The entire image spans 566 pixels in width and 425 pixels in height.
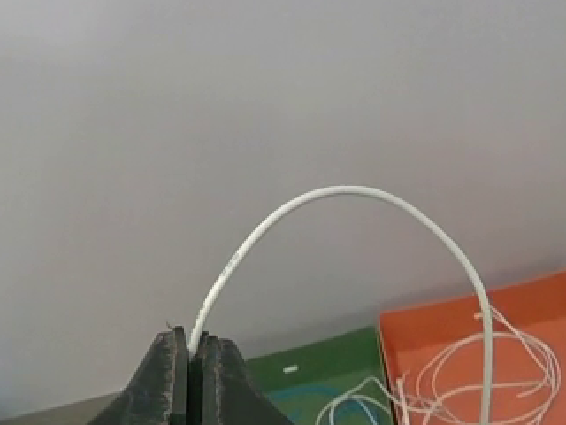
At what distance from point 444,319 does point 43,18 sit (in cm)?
43.2

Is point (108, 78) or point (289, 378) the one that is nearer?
point (108, 78)

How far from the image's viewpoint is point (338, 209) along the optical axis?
1.962 ft

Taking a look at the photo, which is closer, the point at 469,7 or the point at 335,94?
the point at 469,7

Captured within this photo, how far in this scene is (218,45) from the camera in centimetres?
48.7

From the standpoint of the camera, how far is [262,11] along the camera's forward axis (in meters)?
0.47

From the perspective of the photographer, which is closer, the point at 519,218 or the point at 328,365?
the point at 519,218

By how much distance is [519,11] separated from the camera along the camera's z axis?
1.601 feet

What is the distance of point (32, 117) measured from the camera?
513 millimetres

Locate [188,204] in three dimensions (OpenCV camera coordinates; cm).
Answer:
(-8.0, -0.6, 58.3)

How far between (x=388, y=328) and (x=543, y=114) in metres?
0.23

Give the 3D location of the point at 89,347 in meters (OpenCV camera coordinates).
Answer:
(-0.206, 0.143, 0.711)

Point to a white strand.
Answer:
[349, 190]

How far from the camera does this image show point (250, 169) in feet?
1.85

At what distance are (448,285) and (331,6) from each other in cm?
31.7

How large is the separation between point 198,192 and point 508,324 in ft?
1.03

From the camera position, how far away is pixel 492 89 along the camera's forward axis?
0.53 m

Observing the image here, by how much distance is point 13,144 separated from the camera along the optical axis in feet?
1.73
